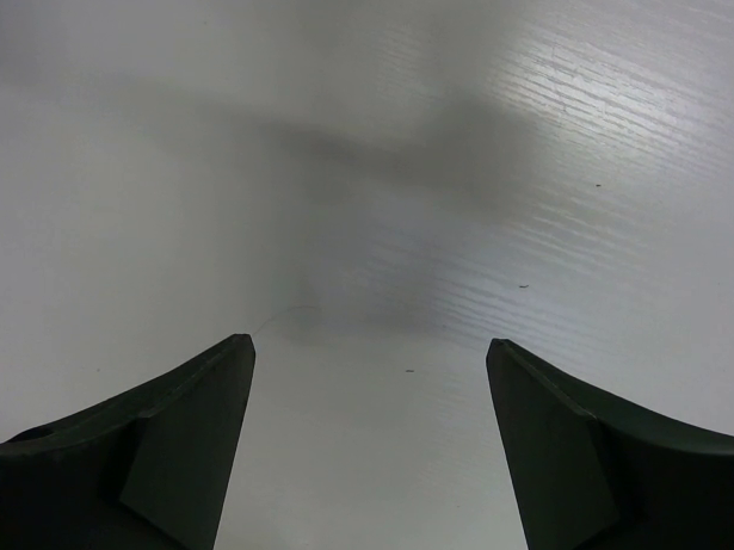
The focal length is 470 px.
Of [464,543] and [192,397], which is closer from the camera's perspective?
[192,397]

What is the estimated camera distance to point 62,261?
232 millimetres

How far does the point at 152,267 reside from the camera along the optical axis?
224 mm

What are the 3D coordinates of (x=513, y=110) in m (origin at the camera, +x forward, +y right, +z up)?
(0.166, 0.052, 0.059)

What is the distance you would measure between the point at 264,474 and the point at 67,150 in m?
0.195

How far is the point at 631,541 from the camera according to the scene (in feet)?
0.220

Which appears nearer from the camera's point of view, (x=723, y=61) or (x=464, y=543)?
(x=723, y=61)

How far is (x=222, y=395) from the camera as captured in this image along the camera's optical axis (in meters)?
0.122

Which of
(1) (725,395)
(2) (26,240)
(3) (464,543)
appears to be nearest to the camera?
(1) (725,395)

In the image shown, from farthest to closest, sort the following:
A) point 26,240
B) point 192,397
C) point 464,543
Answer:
point 464,543, point 26,240, point 192,397

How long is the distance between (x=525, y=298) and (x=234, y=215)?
0.423 ft

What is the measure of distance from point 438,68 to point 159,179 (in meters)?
0.125

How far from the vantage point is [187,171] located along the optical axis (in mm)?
199

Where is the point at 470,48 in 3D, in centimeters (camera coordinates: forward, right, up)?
(16.1, 3.6, 7.8)

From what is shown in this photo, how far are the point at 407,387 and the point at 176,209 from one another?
134mm

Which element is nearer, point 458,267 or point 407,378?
point 458,267

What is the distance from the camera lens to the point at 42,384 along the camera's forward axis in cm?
27.3

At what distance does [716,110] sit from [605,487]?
144mm

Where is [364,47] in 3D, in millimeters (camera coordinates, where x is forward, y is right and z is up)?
(167, -1, 81)

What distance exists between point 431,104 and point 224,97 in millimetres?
80

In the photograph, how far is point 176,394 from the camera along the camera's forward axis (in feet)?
0.317

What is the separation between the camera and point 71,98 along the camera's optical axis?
196 mm

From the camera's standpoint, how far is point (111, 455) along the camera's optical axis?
71 mm
